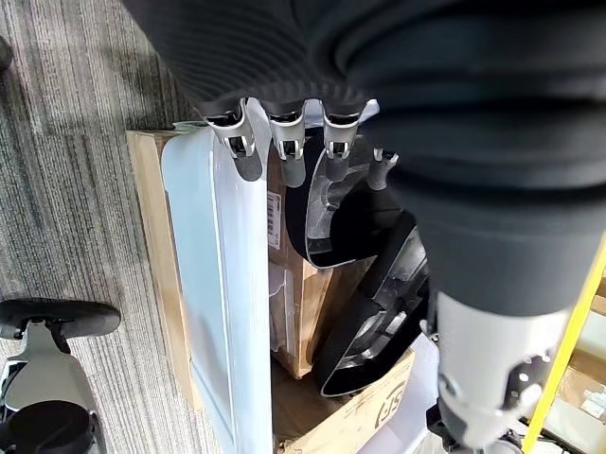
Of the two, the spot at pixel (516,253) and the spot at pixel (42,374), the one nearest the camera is the spot at pixel (516,253).
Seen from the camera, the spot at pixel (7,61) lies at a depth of 411 millimetres.
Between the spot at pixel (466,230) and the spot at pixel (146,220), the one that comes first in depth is the spot at pixel (466,230).
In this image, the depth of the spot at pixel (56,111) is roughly 459 millimetres.
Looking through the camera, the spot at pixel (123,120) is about 509 millimetres away.
